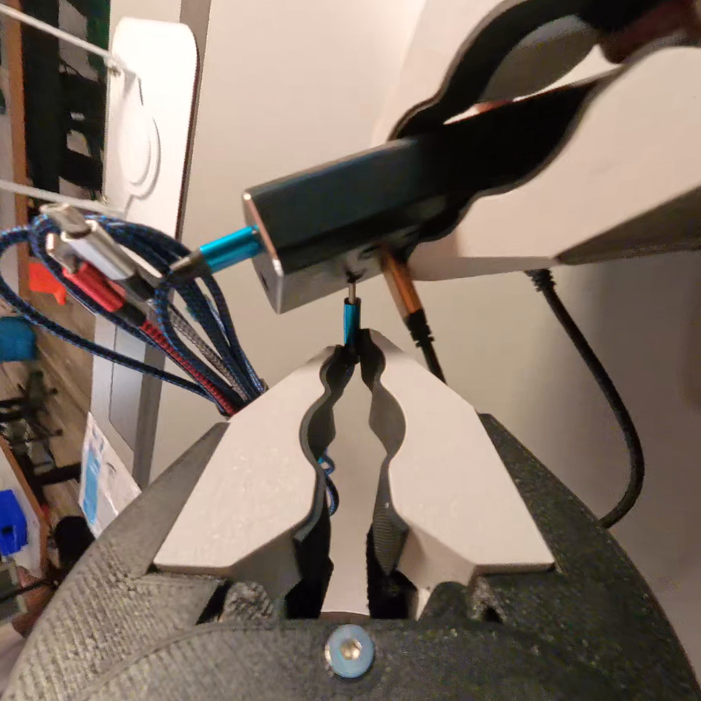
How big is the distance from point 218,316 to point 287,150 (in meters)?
0.226

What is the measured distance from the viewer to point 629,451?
0.180 m

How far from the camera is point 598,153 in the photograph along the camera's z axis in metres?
0.085

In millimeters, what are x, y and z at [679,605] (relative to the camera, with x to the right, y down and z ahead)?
(156, 123, 180)

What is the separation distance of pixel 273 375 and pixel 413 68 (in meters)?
0.269

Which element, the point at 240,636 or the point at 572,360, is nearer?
the point at 240,636

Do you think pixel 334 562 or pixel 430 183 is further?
pixel 334 562

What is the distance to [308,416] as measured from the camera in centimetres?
9.7

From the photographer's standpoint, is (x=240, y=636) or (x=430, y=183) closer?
(x=240, y=636)

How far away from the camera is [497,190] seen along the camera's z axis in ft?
0.340

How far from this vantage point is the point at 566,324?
0.561 ft

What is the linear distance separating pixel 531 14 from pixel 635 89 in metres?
0.032

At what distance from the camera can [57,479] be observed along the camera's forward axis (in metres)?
2.123

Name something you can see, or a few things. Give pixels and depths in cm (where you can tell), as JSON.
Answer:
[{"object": "small blue plug", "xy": [350, 317], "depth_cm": 13.6}, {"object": "black cable", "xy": [613, 401]}, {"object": "copper plug", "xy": [403, 292], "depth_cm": 13.5}]

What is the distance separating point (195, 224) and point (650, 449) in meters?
0.401

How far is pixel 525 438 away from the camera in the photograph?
219 millimetres

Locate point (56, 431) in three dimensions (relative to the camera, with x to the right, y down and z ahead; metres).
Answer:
(-2.723, 0.779, 3.597)

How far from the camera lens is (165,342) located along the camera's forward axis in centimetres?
12.1
